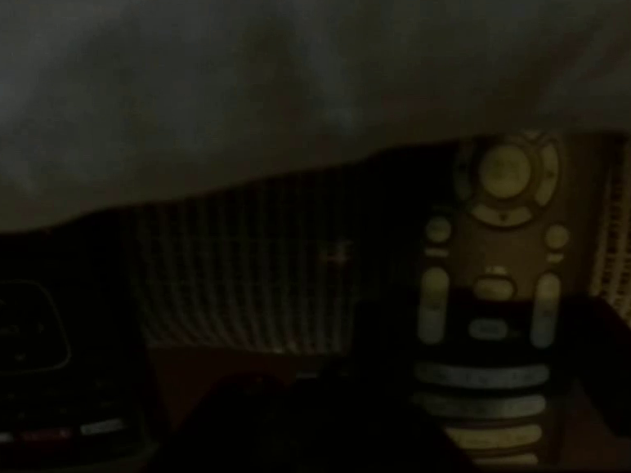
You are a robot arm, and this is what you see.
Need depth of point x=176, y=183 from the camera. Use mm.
82 mm.

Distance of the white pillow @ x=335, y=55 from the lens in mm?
66 mm.

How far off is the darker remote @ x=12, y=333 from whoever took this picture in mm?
157 mm.

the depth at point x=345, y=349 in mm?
186 mm.

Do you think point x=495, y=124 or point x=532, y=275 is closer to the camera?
Point x=495, y=124.

